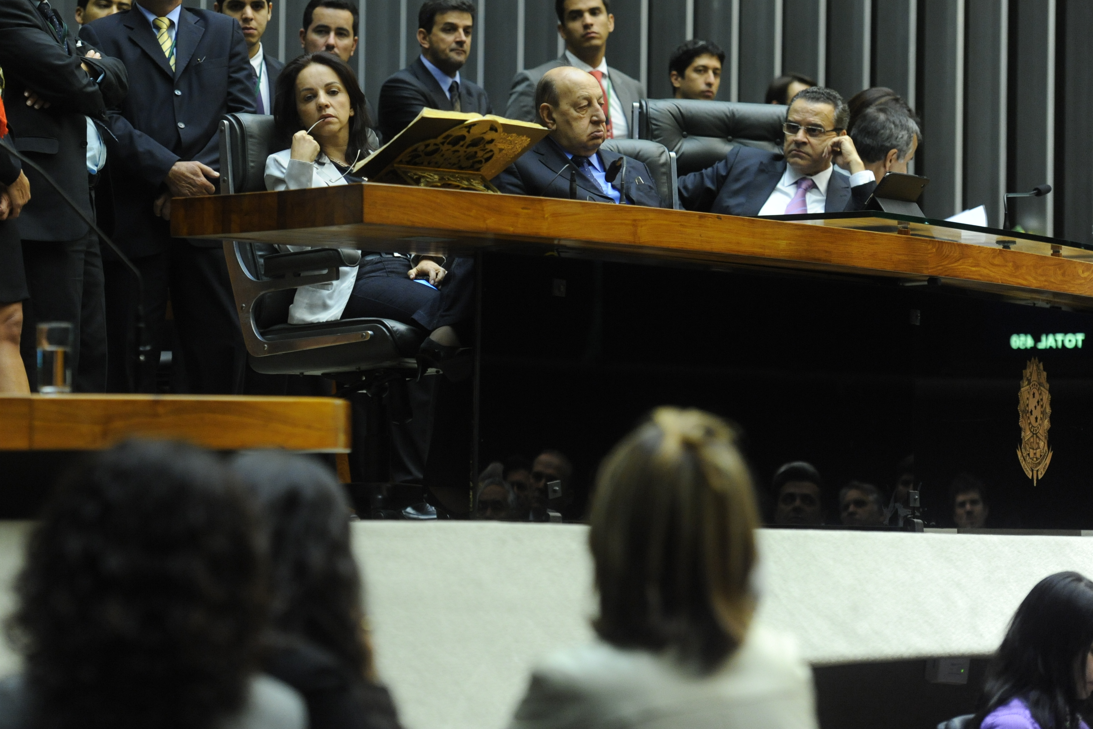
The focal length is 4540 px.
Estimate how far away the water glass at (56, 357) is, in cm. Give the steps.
Edge pixels: (54, 321), (54, 393)
Physical size ≈ 13.9 cm
Apparent size = 393 - 321 = 72 px
Distance from the camera = focal length × physical size / apparent size = 4540 × 13.9 / 72 = 876.5 cm
